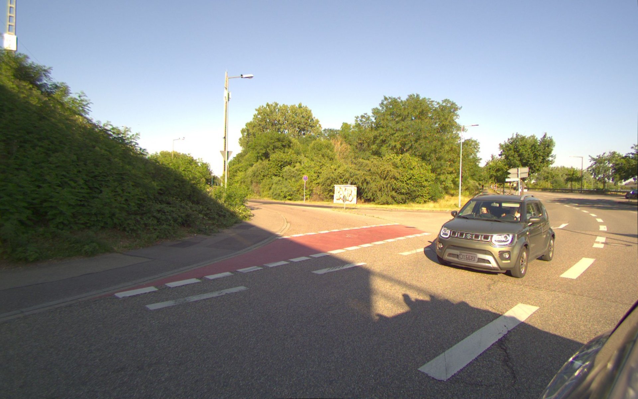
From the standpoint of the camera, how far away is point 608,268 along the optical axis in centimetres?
704

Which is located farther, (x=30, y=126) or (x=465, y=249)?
(x=30, y=126)

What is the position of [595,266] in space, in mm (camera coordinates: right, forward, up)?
(6080, 7130, -1476)

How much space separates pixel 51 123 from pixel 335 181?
31427 millimetres

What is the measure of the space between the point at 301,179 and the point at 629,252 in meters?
34.4

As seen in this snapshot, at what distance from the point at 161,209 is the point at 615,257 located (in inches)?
503

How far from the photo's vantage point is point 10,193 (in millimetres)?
6727

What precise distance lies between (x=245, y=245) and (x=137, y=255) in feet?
9.17

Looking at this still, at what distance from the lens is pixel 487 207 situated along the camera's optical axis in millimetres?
7974

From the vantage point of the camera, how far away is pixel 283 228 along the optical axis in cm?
1275

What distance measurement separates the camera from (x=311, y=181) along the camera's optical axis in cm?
4278

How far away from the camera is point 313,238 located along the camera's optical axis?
10.4 meters

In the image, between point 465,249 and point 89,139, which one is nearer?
point 465,249

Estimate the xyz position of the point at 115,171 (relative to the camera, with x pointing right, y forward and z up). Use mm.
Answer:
(-5532, 9140, 645)

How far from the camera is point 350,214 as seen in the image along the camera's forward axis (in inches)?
820

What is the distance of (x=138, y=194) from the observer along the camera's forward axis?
974 cm

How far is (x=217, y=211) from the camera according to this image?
13266 mm

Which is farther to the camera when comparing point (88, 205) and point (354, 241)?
point (354, 241)

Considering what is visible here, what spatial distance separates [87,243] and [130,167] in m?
2.99

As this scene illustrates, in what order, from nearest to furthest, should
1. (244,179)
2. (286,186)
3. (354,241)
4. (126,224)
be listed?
(126,224) → (354,241) → (286,186) → (244,179)

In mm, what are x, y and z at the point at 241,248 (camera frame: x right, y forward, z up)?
(-1945, 8746, -1349)

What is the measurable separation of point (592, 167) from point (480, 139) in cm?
4704

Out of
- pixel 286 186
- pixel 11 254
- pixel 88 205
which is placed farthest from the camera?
pixel 286 186
